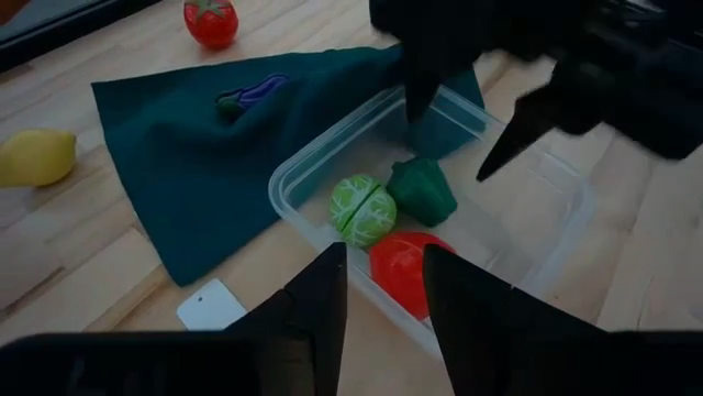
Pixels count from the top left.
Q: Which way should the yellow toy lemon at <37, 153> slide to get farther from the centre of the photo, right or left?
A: left
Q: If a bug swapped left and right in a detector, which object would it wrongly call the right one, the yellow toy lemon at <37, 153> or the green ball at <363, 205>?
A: the yellow toy lemon
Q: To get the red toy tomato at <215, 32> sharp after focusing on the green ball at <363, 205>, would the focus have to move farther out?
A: yes
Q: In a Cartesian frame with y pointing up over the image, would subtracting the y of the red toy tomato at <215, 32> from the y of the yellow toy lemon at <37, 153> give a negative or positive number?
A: negative
